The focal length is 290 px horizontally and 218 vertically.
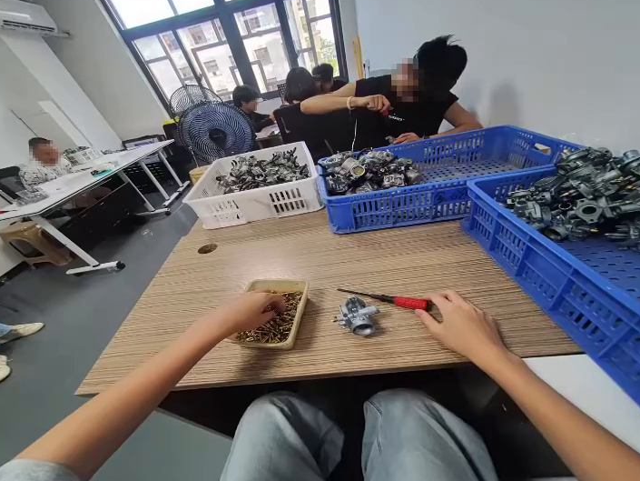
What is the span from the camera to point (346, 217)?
72.9cm

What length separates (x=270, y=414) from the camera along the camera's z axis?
0.56 m

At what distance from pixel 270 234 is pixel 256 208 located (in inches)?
4.83

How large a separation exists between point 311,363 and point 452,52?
1339 mm

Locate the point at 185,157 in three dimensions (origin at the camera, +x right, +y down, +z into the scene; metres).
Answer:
(-1.922, -1.538, 4.041)

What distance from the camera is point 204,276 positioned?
0.68 meters

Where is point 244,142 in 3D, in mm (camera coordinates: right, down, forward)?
(-466, -777, 1758)

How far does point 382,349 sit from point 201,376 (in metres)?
0.28

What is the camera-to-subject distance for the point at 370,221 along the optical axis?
75.2 centimetres

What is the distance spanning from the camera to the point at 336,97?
1.25 metres

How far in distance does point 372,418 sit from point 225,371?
14.89 inches

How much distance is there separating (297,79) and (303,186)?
147.0 centimetres

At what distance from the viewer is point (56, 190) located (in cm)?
194.5

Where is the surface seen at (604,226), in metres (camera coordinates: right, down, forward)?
(0.523, -0.033, 0.567)

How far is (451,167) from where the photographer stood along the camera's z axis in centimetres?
103.8

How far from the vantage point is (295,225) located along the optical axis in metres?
0.90

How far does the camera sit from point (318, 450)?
53.2 centimetres

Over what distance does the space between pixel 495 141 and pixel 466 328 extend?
88.4cm
